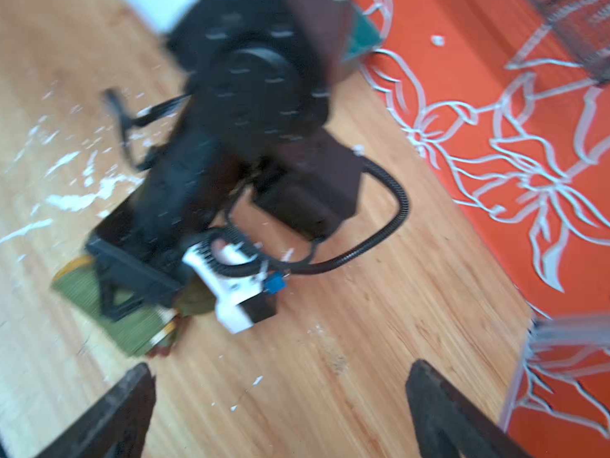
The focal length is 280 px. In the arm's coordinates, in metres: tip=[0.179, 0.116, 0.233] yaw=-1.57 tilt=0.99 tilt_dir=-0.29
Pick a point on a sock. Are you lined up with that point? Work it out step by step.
Sock: at (133, 328)
Going straight down, the gripper lands at: (187, 367)
Offset right in the picture ≈ -0.053 m
Offset up in the picture ≈ 0.029 m
Picture right, in the arm's axes = (cos(yaw), sin(yaw)) = (cos(-1.57), sin(-1.57)) = (0.001, -1.000)
Picture up, in the arm's axes = (-sin(yaw), cos(yaw)) = (1.000, 0.001)
Move = offset right · picture right + offset up · picture up = -0.053 · (0.001, -1.000) + 0.029 · (1.000, 0.001) = (0.029, 0.053) m
New position = tip + move = (0.179, 0.116) + (0.029, 0.053) = (0.208, 0.169) m
Length of the move = √(0.029² + 0.053²) = 0.060 m
Lined up (within 0.02 m)? 0.060 ≥ 0.02, so no
